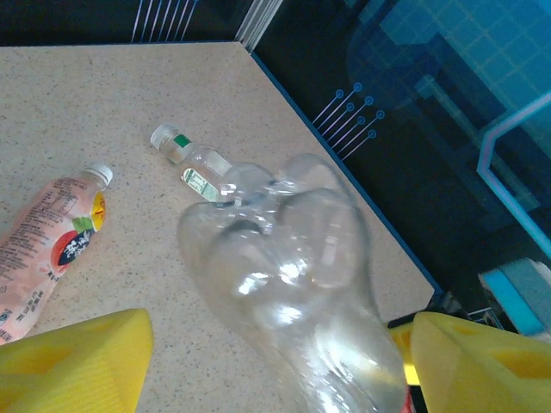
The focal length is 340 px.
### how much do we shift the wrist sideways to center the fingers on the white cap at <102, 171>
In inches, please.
Taken left-right from the claw, the white cap at <102, 171> is located 8.2 in left.

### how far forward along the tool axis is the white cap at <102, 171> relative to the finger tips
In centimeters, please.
Along where the gripper points, the separation between its tips and the white cap at <102, 171> is 29.0 cm.

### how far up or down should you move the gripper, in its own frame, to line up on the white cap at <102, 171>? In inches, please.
For the arm to point straight at the white cap at <102, 171>, its up/down shift in the gripper's frame is 2.6 in down.

